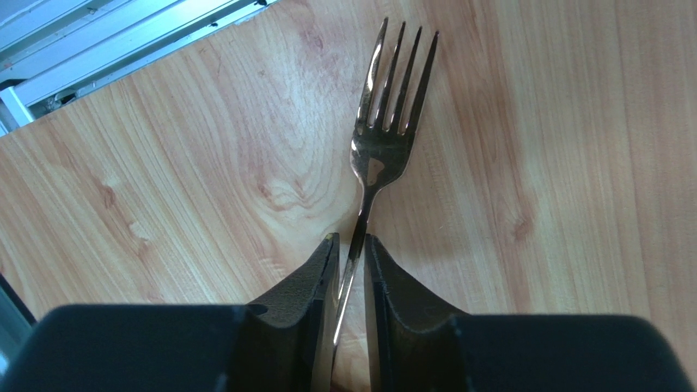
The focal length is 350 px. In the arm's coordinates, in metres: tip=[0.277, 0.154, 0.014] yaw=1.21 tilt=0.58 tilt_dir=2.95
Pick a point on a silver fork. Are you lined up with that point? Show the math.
Silver fork: at (381, 145)
Where the gripper would land: (353, 238)
Offset right in the picture ~ 0.011 m
Offset up in the picture ~ 0.042 m
Picture right, in the arm's axes = (cos(yaw), sin(yaw)) = (cos(1.21), sin(1.21)) = (0.353, 0.936)
Picture up, in the arm's axes = (-sin(yaw), cos(yaw)) = (-0.936, 0.353)
Move = offset right * picture right + offset up * picture up = 0.011 * (0.353, 0.936) + 0.042 * (-0.936, 0.353) = (-0.035, 0.025) m
New position = tip + move = (0.277, 0.154) + (-0.035, 0.025) = (0.242, 0.179) m
Length of the move = sqrt((-0.035)**2 + 0.025**2) = 0.043 m
Lined up (within 0.02 m)? 0.043 >= 0.02, so no
